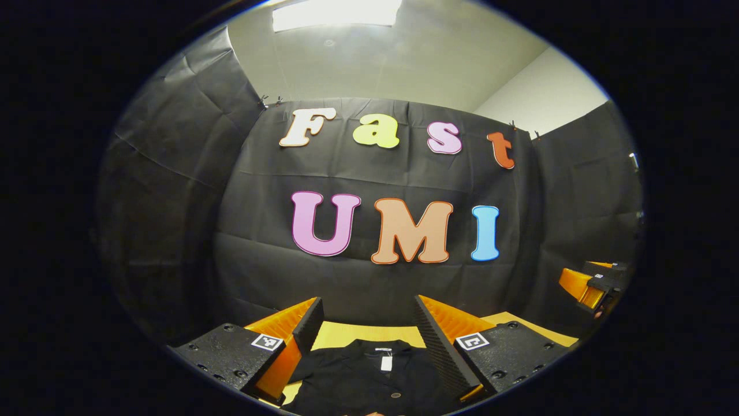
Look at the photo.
Please report the distance between the lens and the surface at column 373, row 93. Round it.
Answer:
about 205 centimetres
What's the range from the camera to the yellow table @ column 358, row 334? Round it.
Answer:
about 57 centimetres
The surface at column 359, row 82 is it farther from camera than the surface at column 310, row 114?
Answer:
yes
